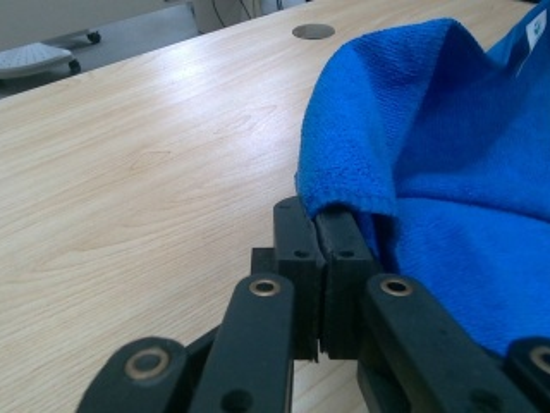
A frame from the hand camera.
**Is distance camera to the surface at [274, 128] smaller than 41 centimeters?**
yes

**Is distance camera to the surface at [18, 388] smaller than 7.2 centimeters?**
no

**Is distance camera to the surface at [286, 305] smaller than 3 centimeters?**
no

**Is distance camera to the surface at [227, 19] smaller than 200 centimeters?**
yes

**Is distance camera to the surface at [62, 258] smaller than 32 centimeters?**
yes

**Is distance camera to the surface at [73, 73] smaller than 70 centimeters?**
no

